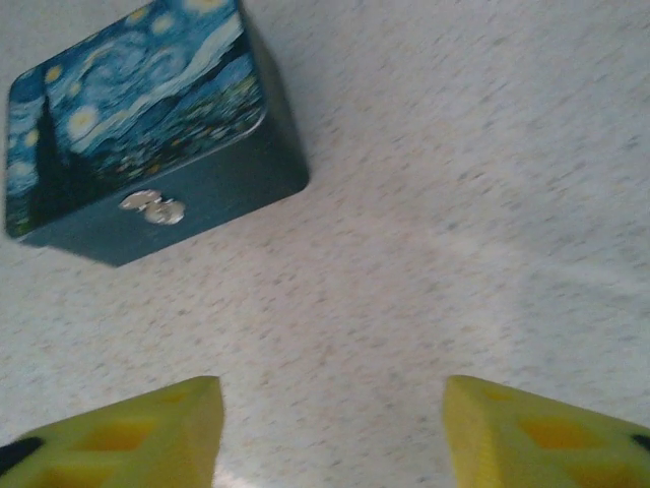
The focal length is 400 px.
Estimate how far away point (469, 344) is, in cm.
20.7
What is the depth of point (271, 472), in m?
0.22
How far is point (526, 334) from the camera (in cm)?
20.1
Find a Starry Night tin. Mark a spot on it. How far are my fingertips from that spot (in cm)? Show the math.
Where the fingertips would meet: pixel (332, 395), depth ≈ 9.3 cm
Starry Night tin: pixel (152, 134), depth ≈ 21.6 cm
Forward = object depth - fingertip depth = 21.6 - 9.3 = 12.3 cm
Right of the fingertips ≈ -9.6 cm
Down from the fingertips ≈ -9.6 cm
Distance = √(forward² + right² + down²) = √(12.3² + (-9.6)² + (-9.6)²) = 18.3 cm
